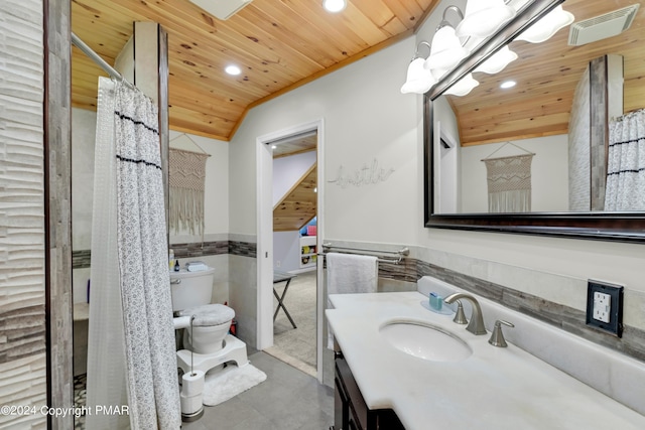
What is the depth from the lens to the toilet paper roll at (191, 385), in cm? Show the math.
Opposite edges: (190, 371), (190, 396)
True span across the line of sight ≈ 16.3 cm
Span in the image = 396 - 371 = 25 px
Focal length ≈ 260 px
Distance = focal length · true span / span in the image = 260 · 16.3 / 25 = 169.5 cm
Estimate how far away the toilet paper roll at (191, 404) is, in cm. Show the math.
Opposite edges: (180, 404), (203, 404)
True span across the line of sight ≈ 14.3 cm
Span in the image = 203 - 180 = 23 px
Distance = focal length · true span / span in the image = 260 · 14.3 / 23 = 161.7 cm
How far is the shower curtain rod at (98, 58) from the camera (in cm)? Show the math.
Opposite edges: (71, 36), (132, 89)
True span across the line of sight ≈ 33.9 cm
Span in the image = √((132 - 71)² + (89 - 36)²) = 81 px
Distance = focal length · true span / span in the image = 260 · 33.9 / 81 = 108.8 cm
